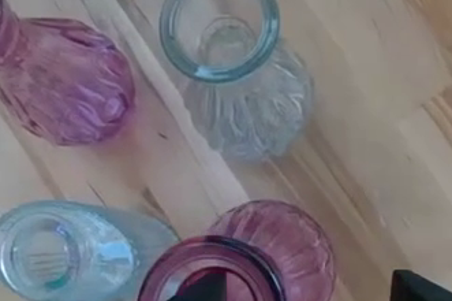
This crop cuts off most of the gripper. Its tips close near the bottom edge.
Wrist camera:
> My fingers need to get to the pink vase at (55,64). Left or right, up or down, forward or back, by how much each, in cm?
9.9 cm left, then 4.9 cm up, then 9.8 cm forward.
